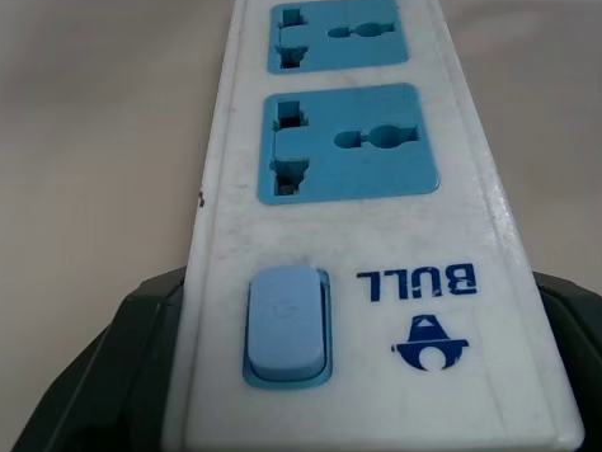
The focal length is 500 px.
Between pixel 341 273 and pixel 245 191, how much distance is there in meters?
0.03

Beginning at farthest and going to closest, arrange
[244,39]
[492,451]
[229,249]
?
1. [244,39]
2. [229,249]
3. [492,451]

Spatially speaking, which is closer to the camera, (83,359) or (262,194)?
(83,359)

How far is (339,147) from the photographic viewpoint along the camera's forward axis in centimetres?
10.2

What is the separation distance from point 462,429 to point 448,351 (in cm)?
1.1

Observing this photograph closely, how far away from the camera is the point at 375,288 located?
7.6cm

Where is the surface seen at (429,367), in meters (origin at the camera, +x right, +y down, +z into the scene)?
(0.018, 0.019, 0.067)

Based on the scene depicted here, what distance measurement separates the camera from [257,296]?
0.241 ft

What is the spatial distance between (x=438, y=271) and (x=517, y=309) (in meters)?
0.01

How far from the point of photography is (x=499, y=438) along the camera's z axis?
6.1 centimetres

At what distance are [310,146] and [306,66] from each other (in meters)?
0.03

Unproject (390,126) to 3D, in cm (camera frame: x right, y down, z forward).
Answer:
(1.8, -2.0, 10.0)

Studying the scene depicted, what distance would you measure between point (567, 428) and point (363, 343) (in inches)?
1.09

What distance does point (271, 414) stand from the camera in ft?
0.22

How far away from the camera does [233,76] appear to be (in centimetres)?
11.9

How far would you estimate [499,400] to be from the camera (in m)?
0.06

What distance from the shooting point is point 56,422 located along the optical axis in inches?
2.33

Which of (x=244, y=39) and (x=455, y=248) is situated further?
(x=244, y=39)

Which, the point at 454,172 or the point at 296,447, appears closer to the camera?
the point at 296,447

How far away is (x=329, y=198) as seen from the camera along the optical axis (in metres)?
0.09

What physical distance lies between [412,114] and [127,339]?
6.8cm

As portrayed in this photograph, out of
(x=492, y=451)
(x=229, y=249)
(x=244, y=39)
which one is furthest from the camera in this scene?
(x=244, y=39)

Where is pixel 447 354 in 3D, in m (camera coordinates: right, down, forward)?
(0.020, 0.018, 0.068)
